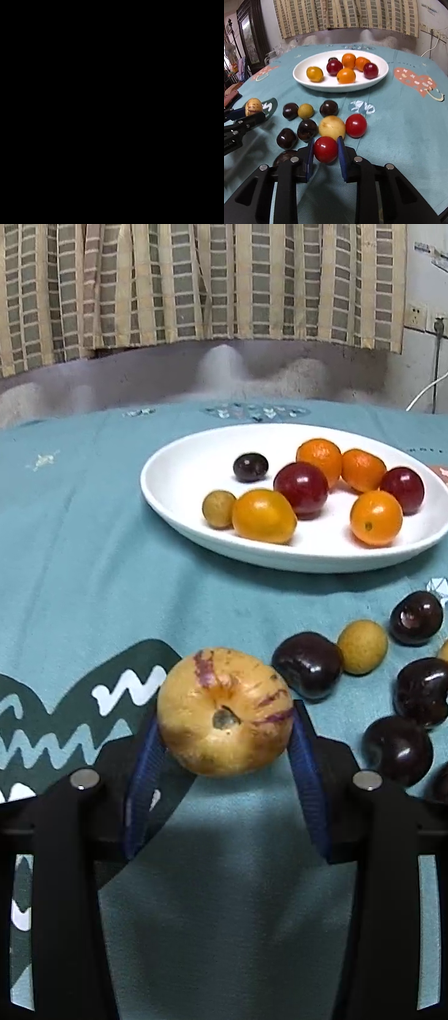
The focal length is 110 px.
### Find the distance between the pale yellow fruit at (332, 128) and the camera.
12.7 cm

### What distance separates point (297, 194) from the camera?
9.4 cm

### how far away is the red cherry tomato at (325, 149) from the camera in this shot
10.3 cm

### How far off is point (409, 118) from whoever took this picture?
15.0 cm

### In this picture, how far from the camera is point (270, 128)?
16.9 cm

### How far off is point (355, 39) from the red cherry tomato at (325, 149)?
108.4 cm

### How far off is point (270, 128) from the pale yellow fruit at (332, 128)?
12.4 cm

### What's the depth of point (391, 79) in this frame?
23.7 cm

